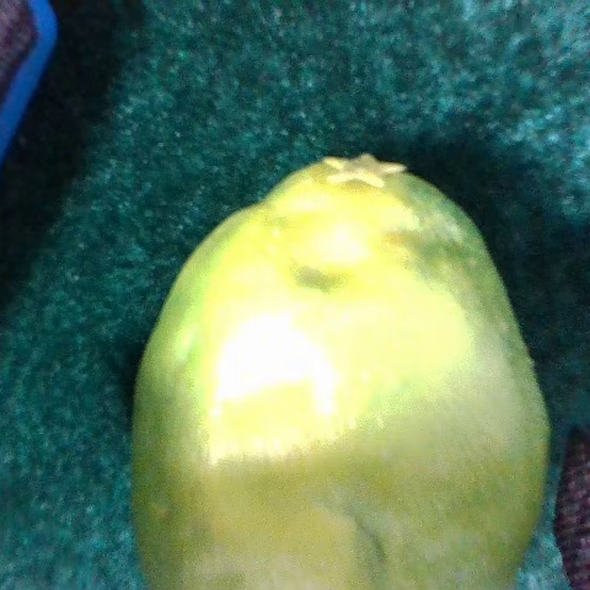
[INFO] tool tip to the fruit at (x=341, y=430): 3 cm
